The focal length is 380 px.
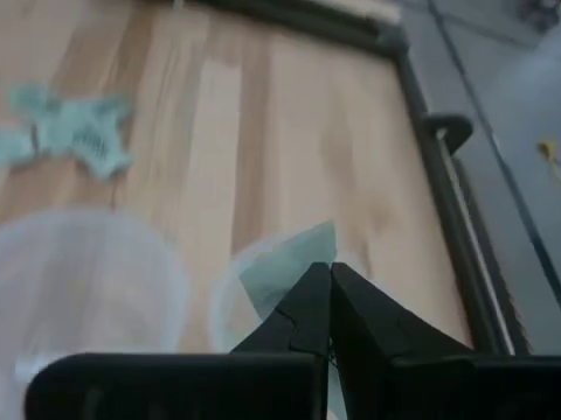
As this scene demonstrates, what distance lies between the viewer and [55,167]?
0.31 meters

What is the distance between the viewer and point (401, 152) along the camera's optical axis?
45.9 centimetres

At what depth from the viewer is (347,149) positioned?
1.411 ft

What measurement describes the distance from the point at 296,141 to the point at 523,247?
1.80 metres

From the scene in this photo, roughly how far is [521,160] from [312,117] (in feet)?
7.32

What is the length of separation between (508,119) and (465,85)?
350 millimetres

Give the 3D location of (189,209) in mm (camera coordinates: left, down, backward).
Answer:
(76, -1, -325)

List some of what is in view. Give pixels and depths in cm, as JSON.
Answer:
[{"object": "green packet", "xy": [293, 266], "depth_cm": 11.4}]

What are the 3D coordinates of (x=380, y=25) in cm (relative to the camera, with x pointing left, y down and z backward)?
(-15.3, -28.3, -57.6)

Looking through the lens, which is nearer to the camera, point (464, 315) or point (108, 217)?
point (108, 217)

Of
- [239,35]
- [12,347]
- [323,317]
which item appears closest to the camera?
[323,317]

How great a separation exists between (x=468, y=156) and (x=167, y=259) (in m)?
2.14

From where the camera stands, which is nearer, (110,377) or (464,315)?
(110,377)

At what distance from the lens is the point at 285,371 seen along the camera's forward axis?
3.6cm

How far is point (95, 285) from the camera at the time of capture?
0.885 ft

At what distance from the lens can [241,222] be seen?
334mm

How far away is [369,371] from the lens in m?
0.07

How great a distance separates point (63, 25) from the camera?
1.298 ft
